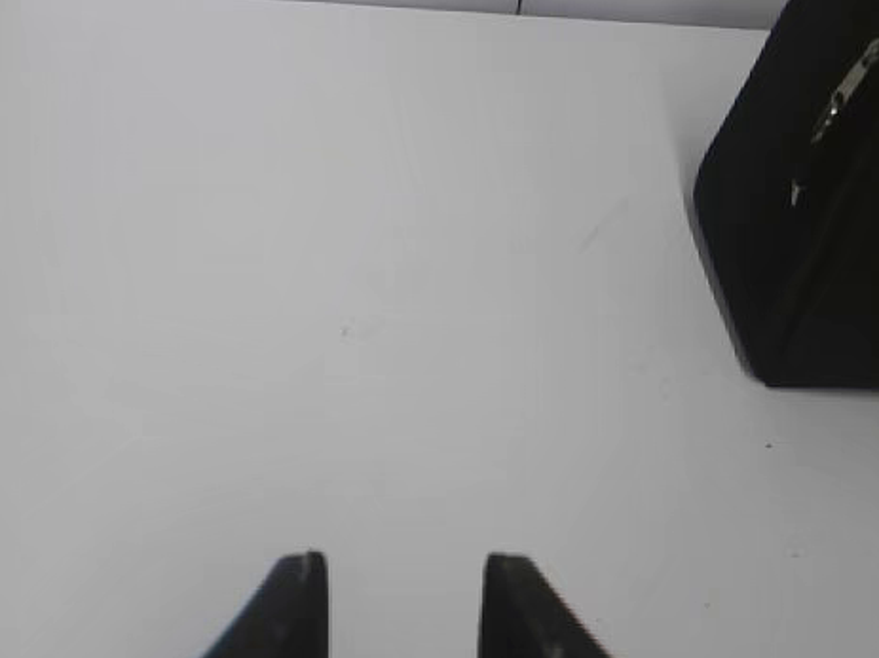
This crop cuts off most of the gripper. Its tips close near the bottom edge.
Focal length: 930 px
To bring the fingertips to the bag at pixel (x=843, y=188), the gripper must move 17.5 cm right, 1.3 cm up and 27.4 cm forward.
